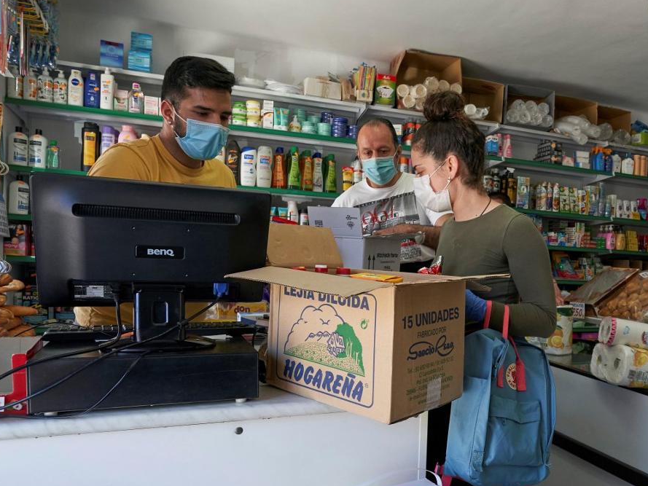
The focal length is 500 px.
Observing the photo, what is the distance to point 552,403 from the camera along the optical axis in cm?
148

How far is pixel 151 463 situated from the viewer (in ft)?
3.13

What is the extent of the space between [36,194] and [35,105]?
3.09m

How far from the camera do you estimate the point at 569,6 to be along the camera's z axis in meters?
3.42

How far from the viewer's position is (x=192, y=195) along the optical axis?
1.01 m

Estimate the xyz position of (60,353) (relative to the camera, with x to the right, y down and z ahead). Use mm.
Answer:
(-489, 206, 952)

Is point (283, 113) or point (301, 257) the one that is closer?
point (301, 257)

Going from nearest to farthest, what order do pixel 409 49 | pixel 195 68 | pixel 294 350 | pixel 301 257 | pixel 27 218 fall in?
pixel 294 350 < pixel 301 257 < pixel 195 68 < pixel 27 218 < pixel 409 49

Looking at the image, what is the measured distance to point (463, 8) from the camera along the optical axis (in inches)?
140

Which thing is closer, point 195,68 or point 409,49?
point 195,68

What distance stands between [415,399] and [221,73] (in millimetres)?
1531

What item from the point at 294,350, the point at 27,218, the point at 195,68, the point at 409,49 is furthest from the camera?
the point at 409,49

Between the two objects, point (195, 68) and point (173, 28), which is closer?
point (195, 68)

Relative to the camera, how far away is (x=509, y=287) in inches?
64.5

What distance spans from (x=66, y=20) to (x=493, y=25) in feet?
10.8

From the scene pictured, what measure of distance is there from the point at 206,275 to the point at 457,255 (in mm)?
1009

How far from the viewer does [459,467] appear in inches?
51.9

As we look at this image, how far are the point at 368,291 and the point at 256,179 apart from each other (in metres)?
3.32

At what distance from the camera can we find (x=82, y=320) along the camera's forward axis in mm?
1556

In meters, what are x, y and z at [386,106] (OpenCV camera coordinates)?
(0.55, -1.19, 4.31)

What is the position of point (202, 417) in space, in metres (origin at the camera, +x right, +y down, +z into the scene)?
(-0.24, 0.34, 0.98)

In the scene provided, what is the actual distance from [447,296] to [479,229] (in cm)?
68

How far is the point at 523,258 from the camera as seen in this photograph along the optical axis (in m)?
1.54
